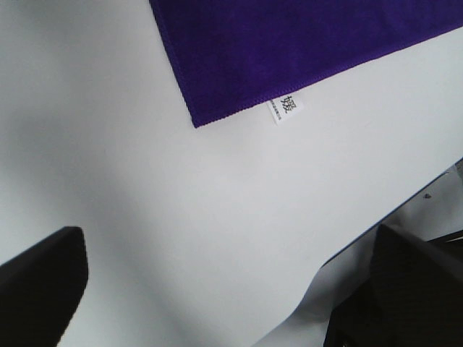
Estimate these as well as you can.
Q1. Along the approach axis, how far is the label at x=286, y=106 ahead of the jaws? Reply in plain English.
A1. The gripper's remaining advance to be level with the label at x=286, y=106 is 15.5 cm.

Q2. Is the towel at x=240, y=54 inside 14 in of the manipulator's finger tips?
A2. yes

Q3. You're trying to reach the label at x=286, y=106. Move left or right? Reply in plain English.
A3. Relative to my fingers, the label at x=286, y=106 is on my right.

